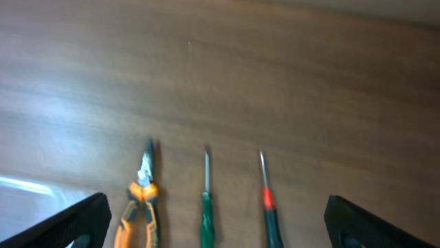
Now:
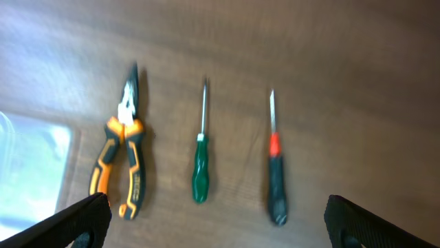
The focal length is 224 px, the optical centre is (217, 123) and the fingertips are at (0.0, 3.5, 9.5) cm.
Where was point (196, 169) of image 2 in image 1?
[203, 224]
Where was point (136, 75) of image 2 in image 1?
[152, 146]
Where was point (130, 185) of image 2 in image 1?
[148, 241]
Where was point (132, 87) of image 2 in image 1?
[149, 157]
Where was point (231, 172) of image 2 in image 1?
[233, 224]
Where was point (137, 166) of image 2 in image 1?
[154, 223]
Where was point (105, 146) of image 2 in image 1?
[127, 206]
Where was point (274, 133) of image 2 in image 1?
[267, 188]
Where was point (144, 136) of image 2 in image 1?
[159, 197]
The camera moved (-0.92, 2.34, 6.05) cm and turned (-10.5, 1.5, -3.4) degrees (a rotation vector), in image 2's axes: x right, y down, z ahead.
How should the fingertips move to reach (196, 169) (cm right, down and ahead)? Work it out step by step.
Same point in image 1: (203, 224)
Lens distortion: small
With the camera's turn undone = (203, 224) rotated by (10.5, -1.5, 3.4) degrees = (194, 177)
Parallax in y = 177 - 169 = 8 px, too small to triangulate
Depth by eye ≈ 23.6 cm
Right of the camera = (x - centre x) * depth / focal length = (196 - 217) * 23.6 / 224 = -2.2 cm
Down from the camera = (y - centre y) * depth / focal length = (169 - 123) * 23.6 / 224 = 4.8 cm
Offset = (right, down, depth) - fingertips = (-2.2, 4.8, 23.6) - (0.0, 3.5, 9.5) = (-2.2, 1.3, 14.1) cm
Is that point where the fingertips would close? no
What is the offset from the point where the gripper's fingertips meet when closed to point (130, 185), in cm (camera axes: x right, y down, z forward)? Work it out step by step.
Same point in image 1: (148, 241)
Lens distortion: small
With the camera's turn undone = (148, 241) rotated by (10.5, -1.5, 3.4) degrees = (141, 189)
Parallax in x = 141 - 130 = 11 px
Pixels from centre = 141 - 217 = -76 px
Depth = (focal length * move right - pixels from centre * move ahead) / parallax = (224 * (-0.92) - (-76) * 6.05) / 11 = (-206.08 - (-459.8)) / 11 = 253.72 / 11 = 23.1 cm
Right of the camera ≈ -9.1 cm
Down from the camera ≈ 6.5 cm
Offset = (right, down, depth) - fingertips = (-9.1, 6.5, 23.1) - (0.0, 3.5, 9.5) = (-9.1, 3.0, 13.6) cm
Is that point where the fingertips would close? no
